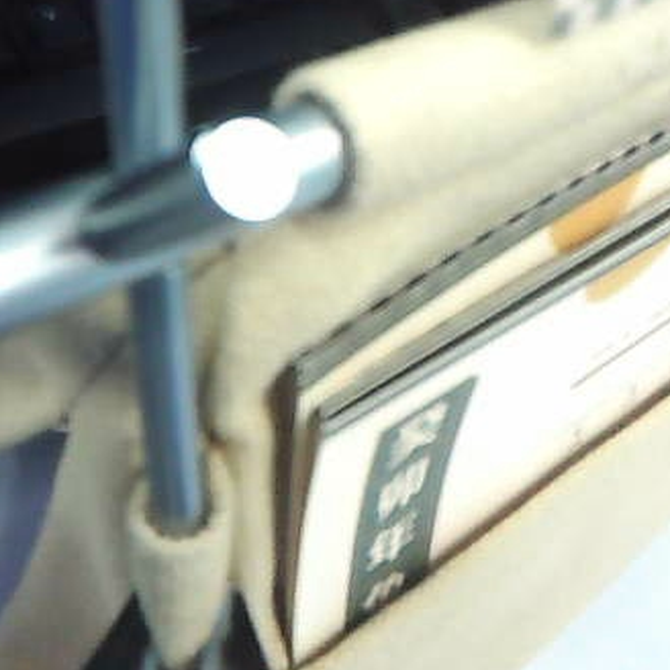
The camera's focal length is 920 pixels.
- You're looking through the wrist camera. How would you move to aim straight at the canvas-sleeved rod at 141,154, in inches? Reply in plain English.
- The sideways and vertical offset from the gripper's axis to the canvas-sleeved rod at 141,154 is 0.0 inches left and 2.0 inches up.
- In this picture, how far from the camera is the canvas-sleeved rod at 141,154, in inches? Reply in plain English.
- The camera depth at the canvas-sleeved rod at 141,154 is 2.8 inches.
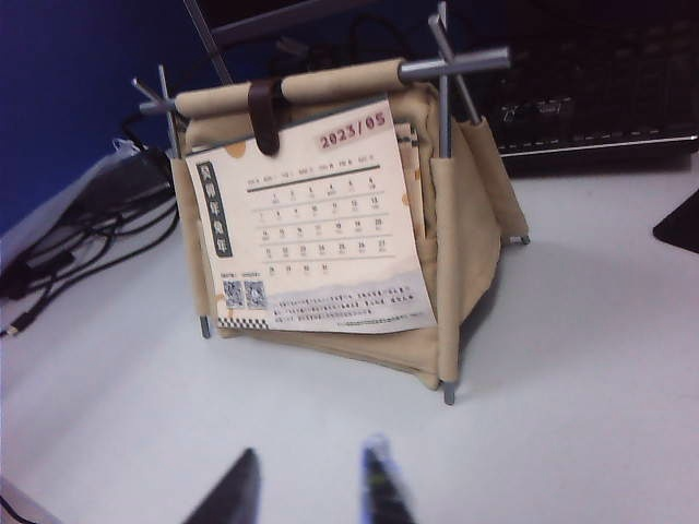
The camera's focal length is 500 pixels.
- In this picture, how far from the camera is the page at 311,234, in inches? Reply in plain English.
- The camera depth at the page at 311,234 is 10.5 inches.
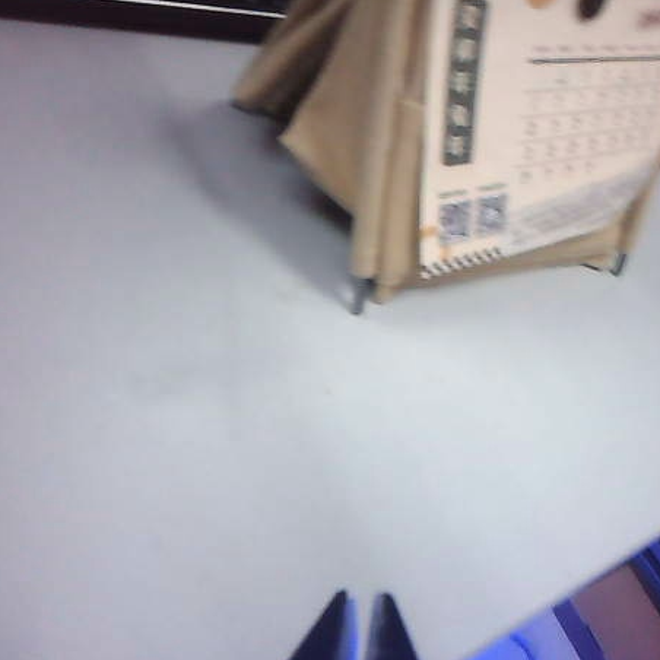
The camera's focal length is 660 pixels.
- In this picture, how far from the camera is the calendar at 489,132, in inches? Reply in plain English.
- The camera depth at the calendar at 489,132 is 10.2 inches.
